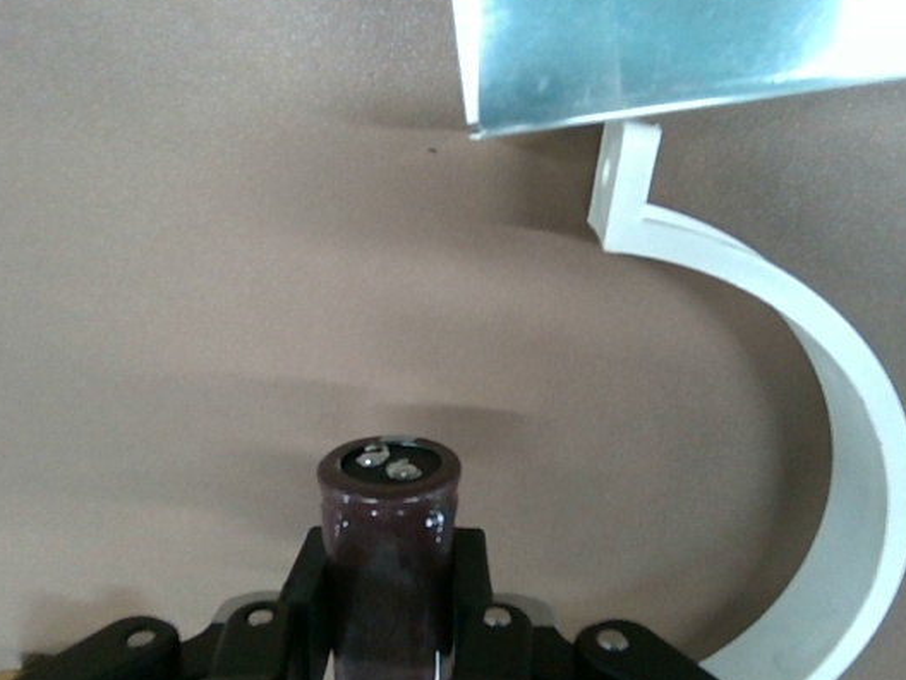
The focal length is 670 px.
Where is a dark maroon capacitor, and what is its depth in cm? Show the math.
Pixel: (386, 572)
Edges: (333, 589), (448, 589)
Size in pixels = 448 − 333 = 115 px
Real size ≈ 2.4 cm
Distance = focal length × real size / size in pixels = 670 × 2.4 / 115 = 14.0 cm
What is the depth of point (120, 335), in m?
0.18
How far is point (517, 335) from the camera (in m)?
0.17
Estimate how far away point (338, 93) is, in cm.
15.3
